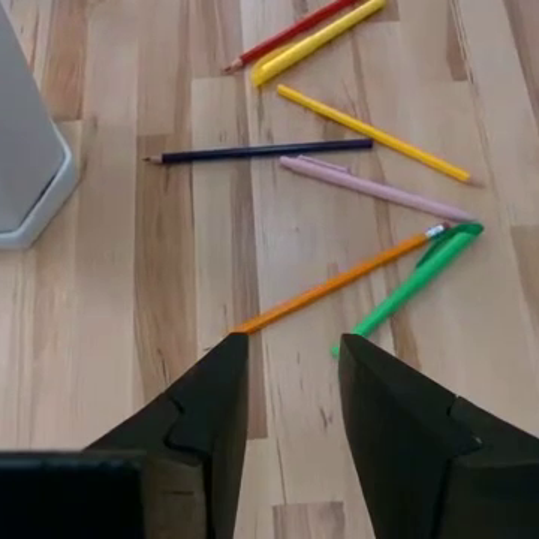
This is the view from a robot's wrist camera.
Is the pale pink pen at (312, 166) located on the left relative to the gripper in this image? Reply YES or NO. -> NO
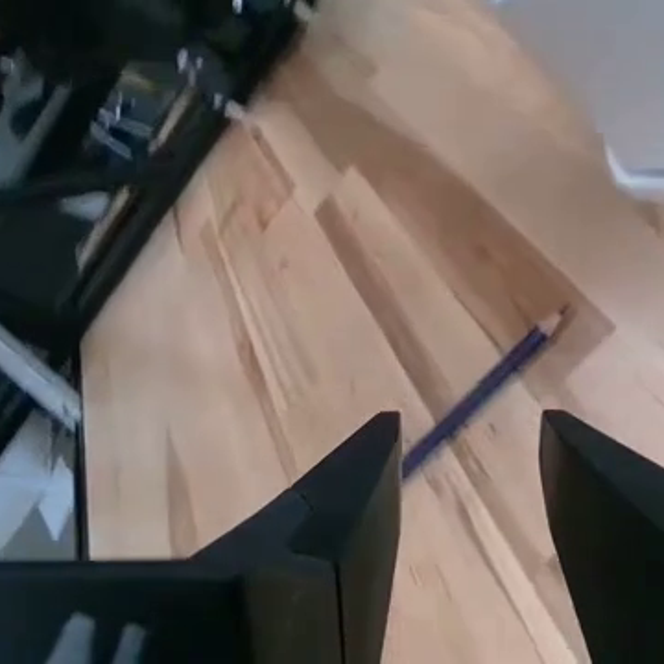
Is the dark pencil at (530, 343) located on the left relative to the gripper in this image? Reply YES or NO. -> NO
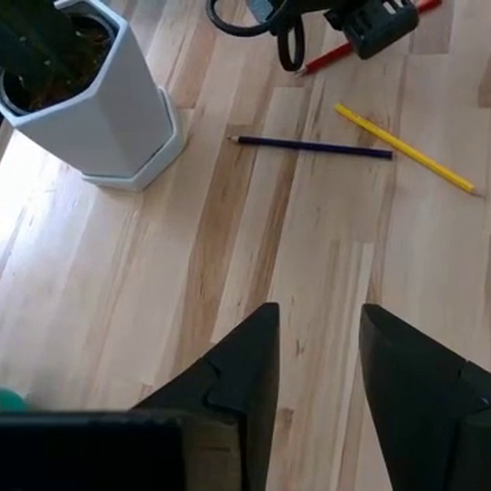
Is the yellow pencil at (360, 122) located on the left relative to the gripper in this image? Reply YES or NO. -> NO
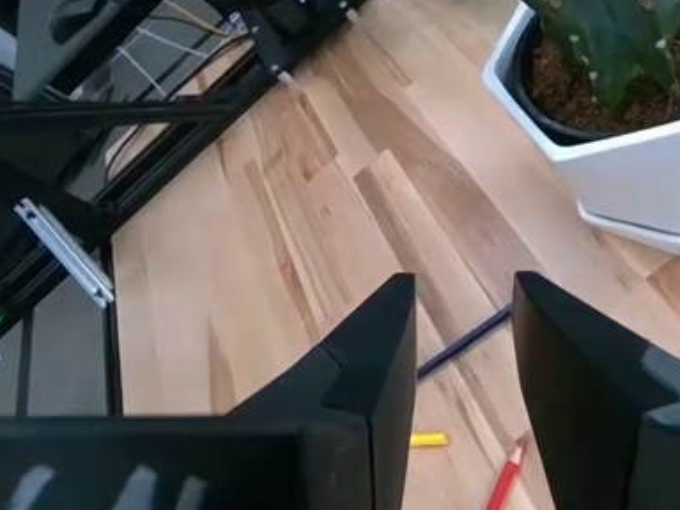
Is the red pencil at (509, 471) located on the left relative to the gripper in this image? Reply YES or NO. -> NO
